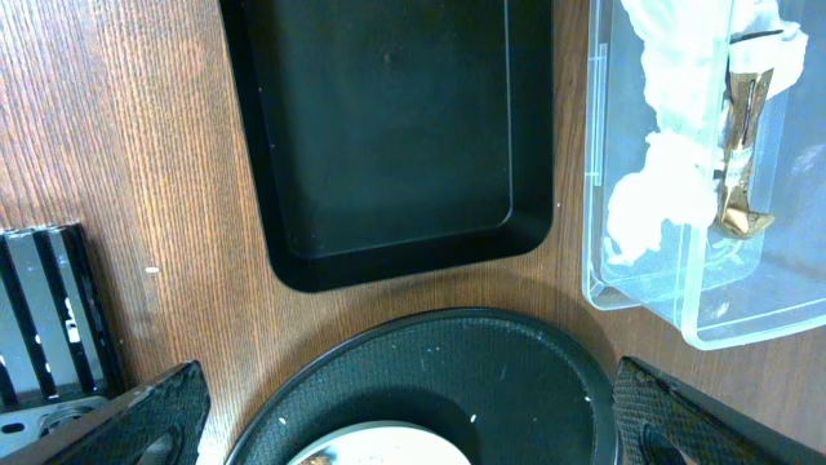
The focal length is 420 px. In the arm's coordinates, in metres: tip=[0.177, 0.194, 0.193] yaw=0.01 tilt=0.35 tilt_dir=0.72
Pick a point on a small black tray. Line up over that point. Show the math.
Small black tray: pixel (396, 89)
Spot straight below the gripper: (334, 214)
Error right in the image ≈ 0.044 m
Error up in the image ≈ 0.084 m
Image right, in the arm's axes = (cos(yaw), sin(yaw)) = (cos(0.01), sin(0.01)) = (1.000, 0.010)
Image up, in the arm's axes = (-sin(yaw), cos(yaw)) = (-0.010, 1.000)
Move = error right × image right + error up × image up = 0.044 × (1.000, 0.010) + 0.084 × (-0.010, 1.000) = (0.043, 0.084) m
New position = tip + move = (0.177, 0.194) + (0.043, 0.084) = (0.220, 0.278) m
Length of the move = √(0.043² + 0.084²) = 0.094 m
Lined up already (within 0.02 m)? 0.094 ≥ 0.02, so no
